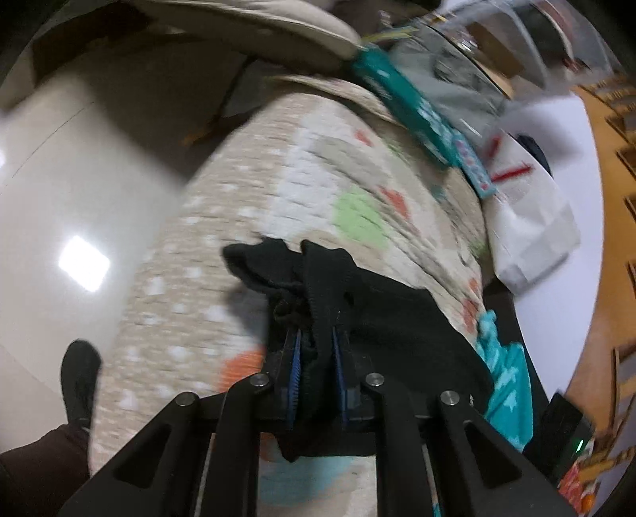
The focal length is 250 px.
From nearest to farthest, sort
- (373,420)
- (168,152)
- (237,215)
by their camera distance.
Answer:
(373,420)
(237,215)
(168,152)

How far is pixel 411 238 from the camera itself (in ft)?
1.138

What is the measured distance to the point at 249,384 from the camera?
77 mm

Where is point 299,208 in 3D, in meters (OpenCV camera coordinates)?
(-0.017, -0.057, 0.231)

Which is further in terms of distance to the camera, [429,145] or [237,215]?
[429,145]

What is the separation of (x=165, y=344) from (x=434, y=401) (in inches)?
6.59

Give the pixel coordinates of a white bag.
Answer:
(529, 223)

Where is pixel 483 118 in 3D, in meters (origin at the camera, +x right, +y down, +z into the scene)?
(0.514, -0.459, 0.517)

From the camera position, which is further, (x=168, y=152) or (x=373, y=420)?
(x=168, y=152)

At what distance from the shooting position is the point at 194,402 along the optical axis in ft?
0.218

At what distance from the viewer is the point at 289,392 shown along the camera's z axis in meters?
0.076

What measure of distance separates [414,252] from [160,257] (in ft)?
1.099

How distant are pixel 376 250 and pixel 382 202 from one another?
0.258 ft

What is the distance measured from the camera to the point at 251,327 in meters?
0.172

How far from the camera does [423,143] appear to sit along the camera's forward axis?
0.445 metres

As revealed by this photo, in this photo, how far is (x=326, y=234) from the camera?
0.239 m

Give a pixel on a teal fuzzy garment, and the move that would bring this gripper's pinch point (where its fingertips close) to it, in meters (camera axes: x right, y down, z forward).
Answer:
(503, 382), offset (0.415, 0.221, 0.249)

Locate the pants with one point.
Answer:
[318,278]

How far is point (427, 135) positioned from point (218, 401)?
551 mm

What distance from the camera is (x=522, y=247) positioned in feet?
1.675
